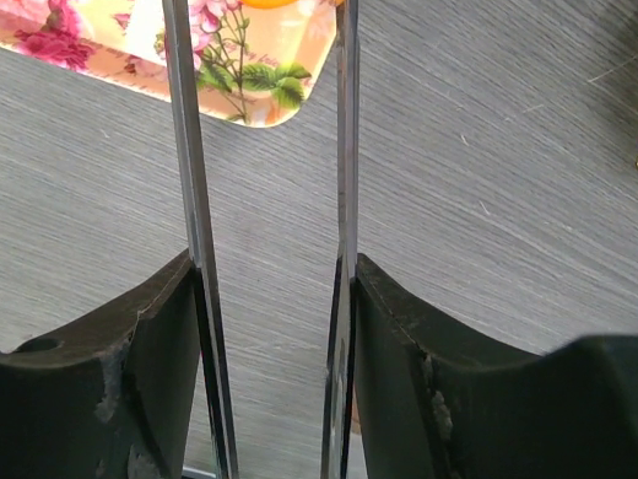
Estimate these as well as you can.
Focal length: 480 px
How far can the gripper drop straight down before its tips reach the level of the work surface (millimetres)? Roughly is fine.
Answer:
106 mm
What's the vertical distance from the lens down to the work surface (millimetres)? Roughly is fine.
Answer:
226 mm
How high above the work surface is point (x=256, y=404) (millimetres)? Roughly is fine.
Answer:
0 mm
